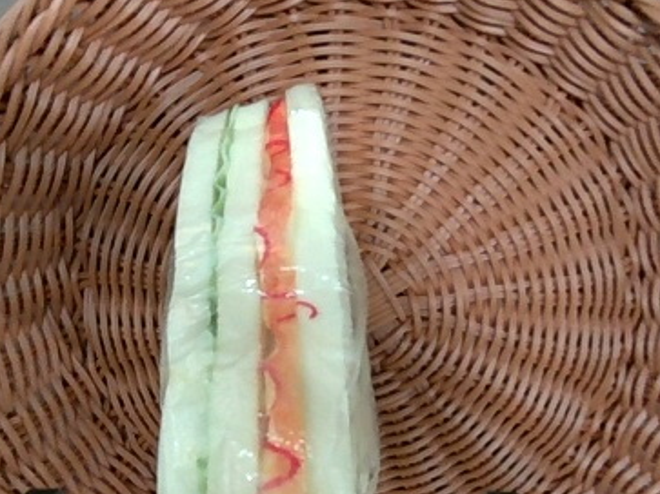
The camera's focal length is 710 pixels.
Q: Point (313, 456) and the sandwich located at (264, 358): distance (centimetres)? (Use 'NOT_FOUND' if it's out of view.)
A: 3 cm
